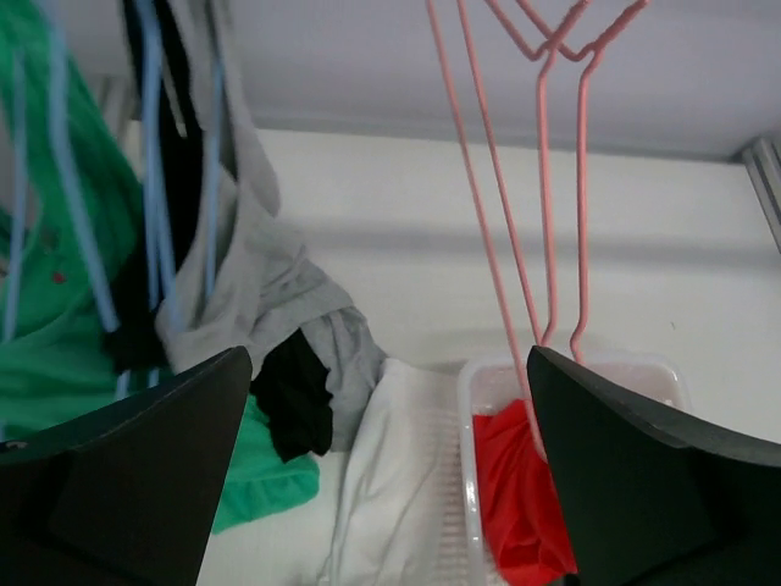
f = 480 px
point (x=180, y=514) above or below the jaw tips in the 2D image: below
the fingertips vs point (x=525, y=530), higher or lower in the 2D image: higher
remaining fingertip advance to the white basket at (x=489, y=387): 193 millimeters
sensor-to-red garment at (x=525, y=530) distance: 491 millimeters
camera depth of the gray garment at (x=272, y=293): 518 millimeters
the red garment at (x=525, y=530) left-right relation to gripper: right
